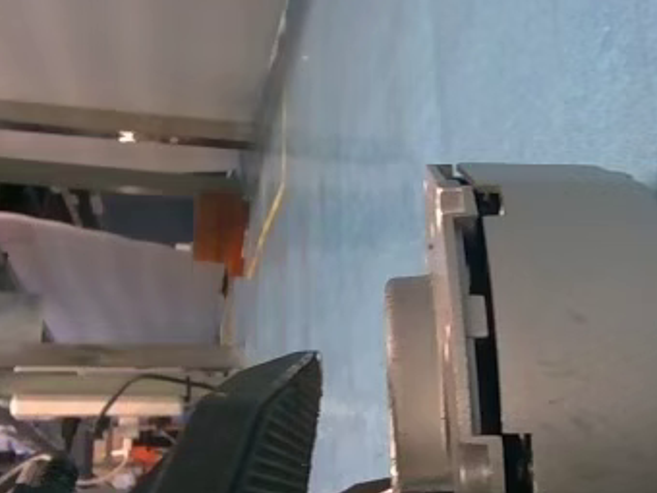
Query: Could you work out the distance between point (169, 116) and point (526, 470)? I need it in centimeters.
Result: about 98.2cm
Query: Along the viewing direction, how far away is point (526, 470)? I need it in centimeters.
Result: about 8.4cm
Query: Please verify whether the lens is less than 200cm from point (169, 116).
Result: yes
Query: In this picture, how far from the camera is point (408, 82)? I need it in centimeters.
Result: about 34.2cm
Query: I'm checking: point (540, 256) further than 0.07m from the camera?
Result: yes
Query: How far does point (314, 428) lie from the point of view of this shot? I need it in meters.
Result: about 0.100m
